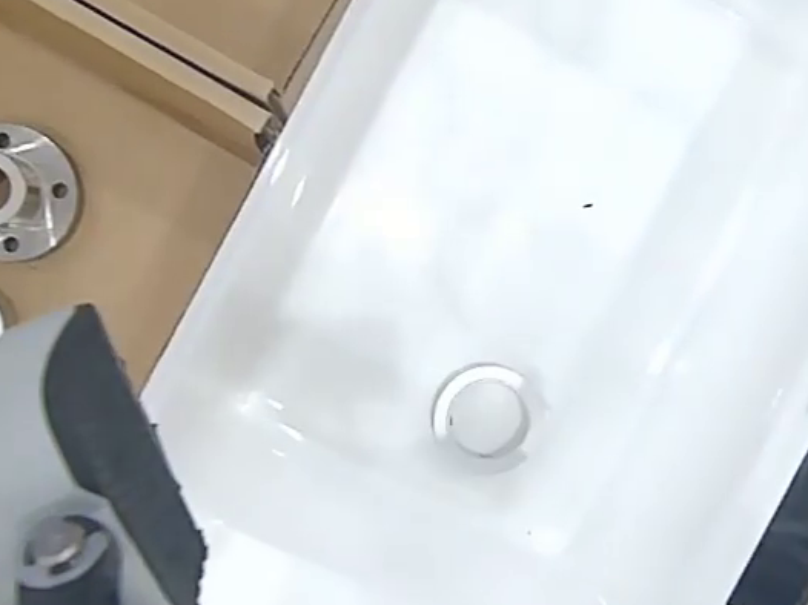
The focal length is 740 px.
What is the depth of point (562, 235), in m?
0.340
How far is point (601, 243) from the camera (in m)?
0.344
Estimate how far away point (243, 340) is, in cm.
31.8
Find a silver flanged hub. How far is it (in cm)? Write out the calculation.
Location: (9, 195)
Edges: (9, 123), (9, 260)
Apparent size = 260 - 123 = 137 px
Real size ≈ 5.6 cm
Depth = focal length * real size / apparent size = 740 * 5.6 / 137 = 30.2 cm
